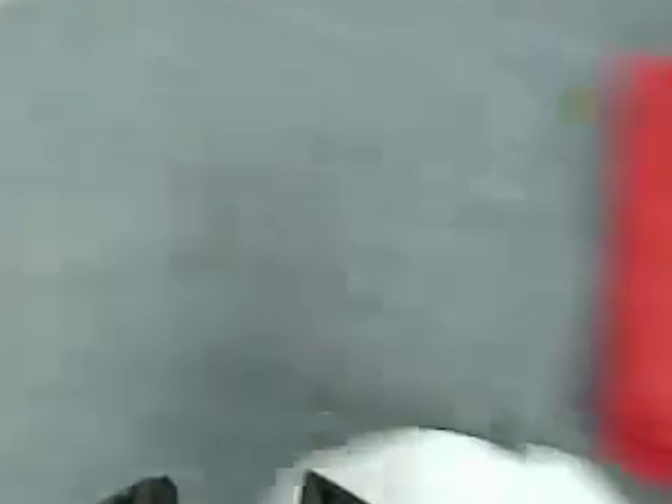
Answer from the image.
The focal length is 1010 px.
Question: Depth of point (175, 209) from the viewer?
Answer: approx. 13.1 in

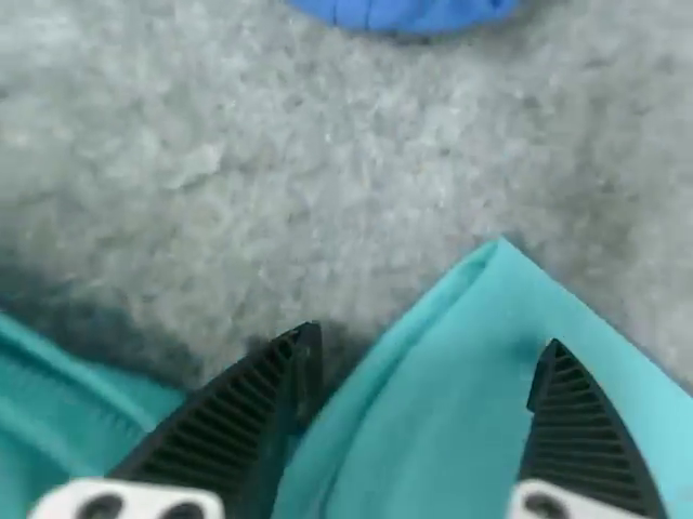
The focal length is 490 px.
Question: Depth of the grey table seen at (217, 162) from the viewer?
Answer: approx. 4.2 in

